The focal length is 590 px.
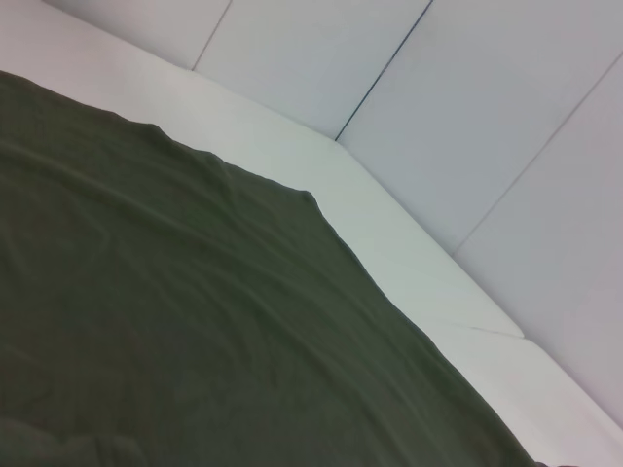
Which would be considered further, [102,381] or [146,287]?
[146,287]

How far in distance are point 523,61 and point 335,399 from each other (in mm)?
774

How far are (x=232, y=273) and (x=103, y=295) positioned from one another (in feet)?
0.458

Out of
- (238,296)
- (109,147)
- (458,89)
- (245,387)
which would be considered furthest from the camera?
(458,89)

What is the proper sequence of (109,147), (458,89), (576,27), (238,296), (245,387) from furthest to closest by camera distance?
(458,89)
(576,27)
(109,147)
(238,296)
(245,387)

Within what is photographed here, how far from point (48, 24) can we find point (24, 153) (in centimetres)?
36.8

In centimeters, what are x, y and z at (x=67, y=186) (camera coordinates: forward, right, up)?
(45.4, -18.0, 3.9)

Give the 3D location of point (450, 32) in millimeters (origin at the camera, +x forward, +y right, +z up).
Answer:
(1100, 267, 378)

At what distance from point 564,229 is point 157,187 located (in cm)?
64.0

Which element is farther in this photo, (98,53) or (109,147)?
(98,53)

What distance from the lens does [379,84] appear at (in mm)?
1206

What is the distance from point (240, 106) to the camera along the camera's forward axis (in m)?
0.994

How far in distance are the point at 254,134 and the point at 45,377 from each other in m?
0.654

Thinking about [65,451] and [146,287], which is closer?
[65,451]

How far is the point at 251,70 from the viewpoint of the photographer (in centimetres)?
104.1

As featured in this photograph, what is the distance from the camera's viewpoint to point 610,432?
757mm

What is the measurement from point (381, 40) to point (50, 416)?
3.318ft

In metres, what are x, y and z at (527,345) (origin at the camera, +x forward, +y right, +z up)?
(0.857, 0.319, -0.156)

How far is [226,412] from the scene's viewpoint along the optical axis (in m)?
0.351

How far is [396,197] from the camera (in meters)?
1.148

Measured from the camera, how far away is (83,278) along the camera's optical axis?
14.71 inches

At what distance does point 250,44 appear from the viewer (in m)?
1.008

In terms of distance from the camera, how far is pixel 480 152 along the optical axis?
40.52 inches
